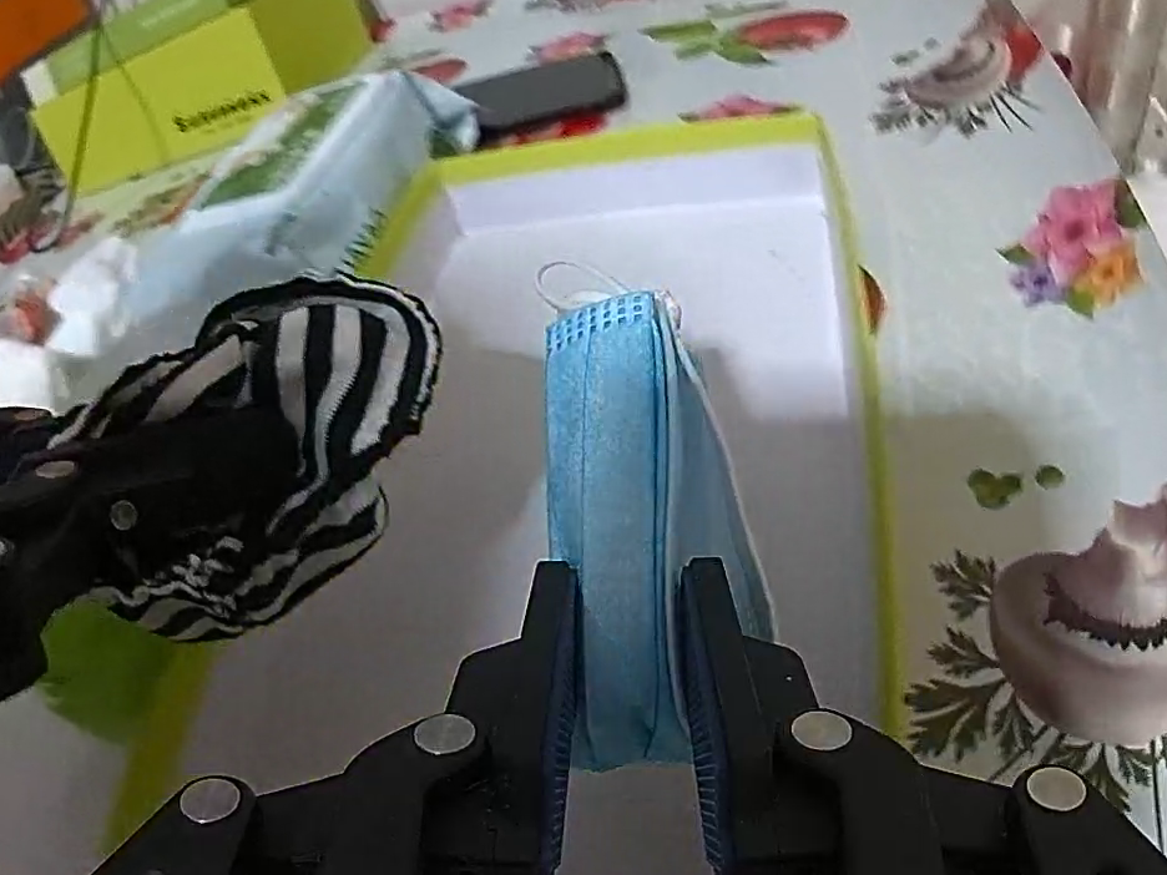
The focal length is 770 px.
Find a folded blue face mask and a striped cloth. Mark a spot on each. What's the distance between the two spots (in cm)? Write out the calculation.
Folded blue face mask: pixel (612, 438), depth ≈ 12.7 cm
Striped cloth: pixel (301, 388), depth ≈ 12.6 cm
Offset in the image plane ≈ 5.5 cm
Depth offset = 12.7 - 12.6 = 0.1 cm
Total distance = sqrt(offset in the image plane^2 + depth offset^2) = sqrt(5.5^2 + 0.1^2) = 5.5 cm
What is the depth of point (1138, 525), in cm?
15.0
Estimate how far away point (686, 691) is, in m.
0.11
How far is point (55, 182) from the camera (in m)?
0.56
